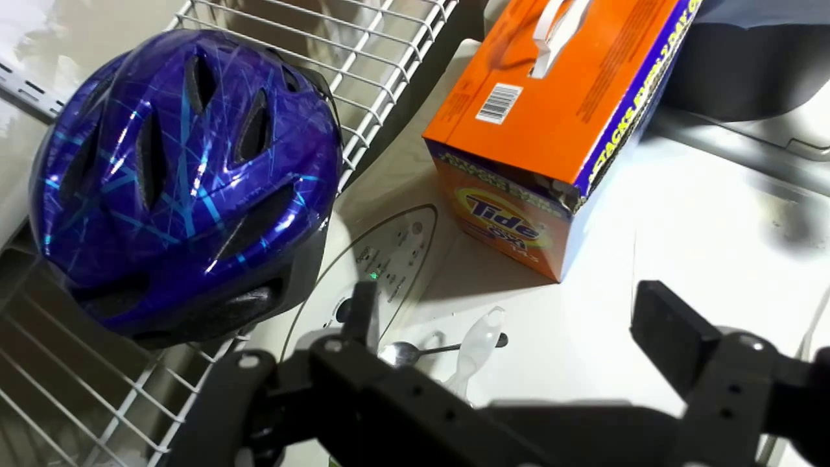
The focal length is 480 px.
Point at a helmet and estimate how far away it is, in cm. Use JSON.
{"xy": [188, 188], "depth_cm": 27.7}
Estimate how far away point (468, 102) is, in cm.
43.3
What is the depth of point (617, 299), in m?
0.61
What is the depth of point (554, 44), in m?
0.41
